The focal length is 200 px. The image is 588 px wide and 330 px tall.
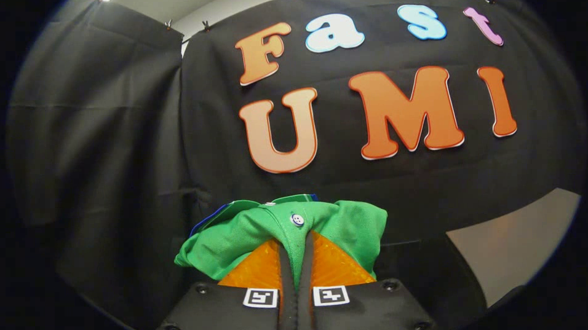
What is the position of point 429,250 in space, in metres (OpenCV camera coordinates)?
(0.496, 0.376, 0.561)

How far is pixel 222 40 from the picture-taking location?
3.007 ft

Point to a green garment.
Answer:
(242, 233)

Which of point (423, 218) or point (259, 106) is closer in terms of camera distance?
point (423, 218)

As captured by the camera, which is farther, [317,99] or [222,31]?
[222,31]

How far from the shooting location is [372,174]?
63.6 centimetres

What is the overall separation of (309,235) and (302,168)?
1.964 feet

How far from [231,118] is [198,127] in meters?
0.186

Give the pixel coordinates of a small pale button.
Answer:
[297,220]

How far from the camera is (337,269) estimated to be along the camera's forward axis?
0.300 ft

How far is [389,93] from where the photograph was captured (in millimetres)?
594

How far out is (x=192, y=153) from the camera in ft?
2.829

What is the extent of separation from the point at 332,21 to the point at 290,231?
3.233 ft

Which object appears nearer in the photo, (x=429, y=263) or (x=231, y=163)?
(x=429, y=263)

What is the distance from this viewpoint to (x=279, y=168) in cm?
76.2

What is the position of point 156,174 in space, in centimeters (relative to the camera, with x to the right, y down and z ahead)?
(-57.2, 5.7, 70.0)

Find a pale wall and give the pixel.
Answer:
(512, 249)

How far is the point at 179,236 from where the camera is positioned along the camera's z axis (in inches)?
27.62

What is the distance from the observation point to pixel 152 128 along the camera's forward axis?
72.6 centimetres

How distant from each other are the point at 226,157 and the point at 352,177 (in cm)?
54.7
